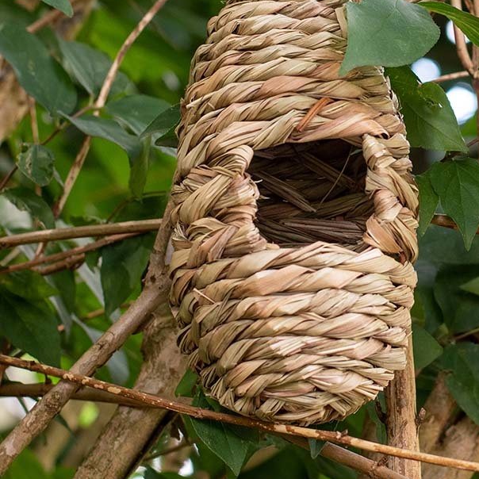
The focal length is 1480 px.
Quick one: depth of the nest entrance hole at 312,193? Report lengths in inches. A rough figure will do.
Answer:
27 inches
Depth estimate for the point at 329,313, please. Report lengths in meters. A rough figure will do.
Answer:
0.56 meters
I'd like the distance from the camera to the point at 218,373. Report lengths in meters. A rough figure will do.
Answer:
0.58 meters
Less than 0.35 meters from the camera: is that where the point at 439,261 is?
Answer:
No
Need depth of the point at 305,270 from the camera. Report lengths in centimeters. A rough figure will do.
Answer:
56 centimeters
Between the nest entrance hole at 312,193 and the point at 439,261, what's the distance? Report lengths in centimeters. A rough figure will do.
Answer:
9 centimeters
